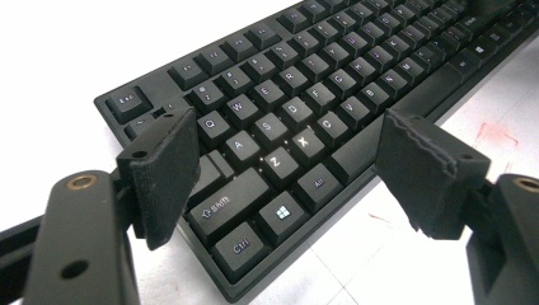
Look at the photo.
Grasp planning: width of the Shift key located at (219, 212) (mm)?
About 18 millimeters.
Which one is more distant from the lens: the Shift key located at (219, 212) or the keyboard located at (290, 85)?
It would be the keyboard.
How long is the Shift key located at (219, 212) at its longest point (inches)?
It comes to about 1.5 inches.
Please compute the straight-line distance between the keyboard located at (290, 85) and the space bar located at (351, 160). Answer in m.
Around 0.056 meters, point to point.
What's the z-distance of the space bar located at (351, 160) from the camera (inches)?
The space bar located at (351, 160) sits about 5.7 inches away.
